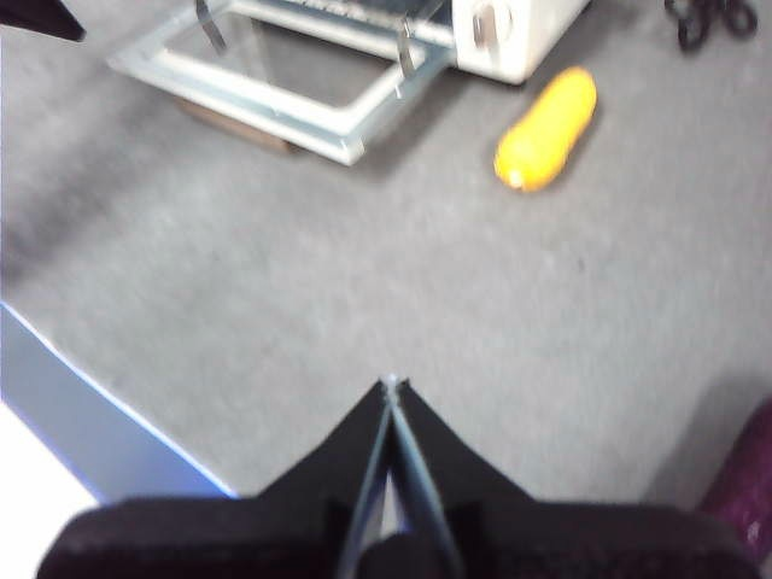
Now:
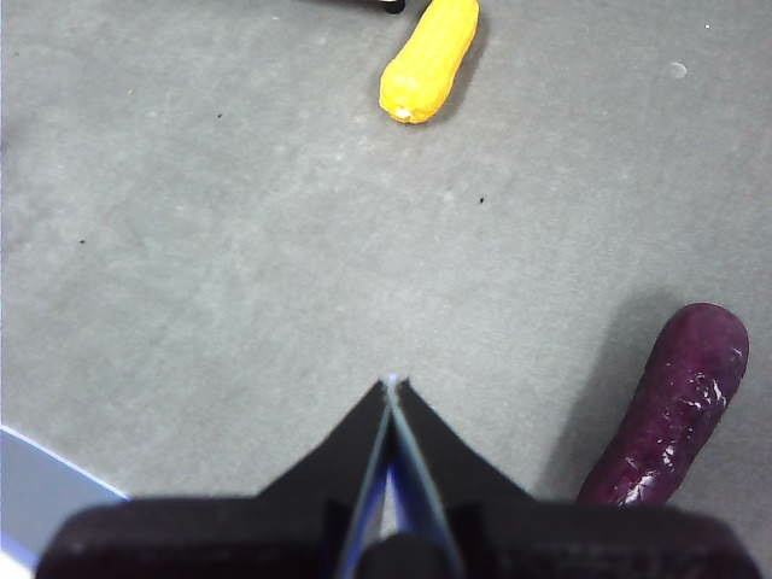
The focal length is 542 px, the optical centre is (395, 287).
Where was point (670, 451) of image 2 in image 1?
[755, 527]
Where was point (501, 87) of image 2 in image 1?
[608, 166]
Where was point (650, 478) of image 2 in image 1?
hidden
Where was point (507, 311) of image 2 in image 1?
[597, 372]
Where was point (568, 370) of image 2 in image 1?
[655, 439]
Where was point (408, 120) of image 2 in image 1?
[519, 185]
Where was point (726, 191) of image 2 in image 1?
out of view
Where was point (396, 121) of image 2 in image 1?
[506, 185]
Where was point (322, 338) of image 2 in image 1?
[417, 370]
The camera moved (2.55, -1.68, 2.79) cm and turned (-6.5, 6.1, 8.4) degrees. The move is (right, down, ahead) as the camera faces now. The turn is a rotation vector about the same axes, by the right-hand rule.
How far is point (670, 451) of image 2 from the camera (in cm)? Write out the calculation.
Match in image 1: (755, 527)
Lens distortion: small
With the camera's turn undone = (755, 527) rotated by (6.5, -6.1, -8.4) degrees = (690, 400)
Disparity in y = 400 − 451 = -51 px
Pixels from centre = 400 − 287 = 113 px
Depth = (focal length × move down − pixels from centre × move ahead) / disparity = (542 × (-1.68) − 113 × 2.79) / (-51) = (-910.56 − 315.27) / (-51) = -1225.83 / (-51) = 24.0 cm
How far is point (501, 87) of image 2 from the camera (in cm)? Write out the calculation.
Match in image 1: (608, 166)
Lens distortion: small
With the camera's turn undone = (608, 166) rotated by (6.5, -6.1, -8.4) degrees = (526, 79)
Disparity in x = 526 − 501 = 25 px
Pixels from centre = 526 − 395 = 131 px
Depth = (focal length × move right − pixels from centre × move ahead) / disparity = (542 × 2.55 − 131 × 2.79) / 25 = (1382.1 − 365.49) / 25 = 1016.61 / 25 = 40.7 cm
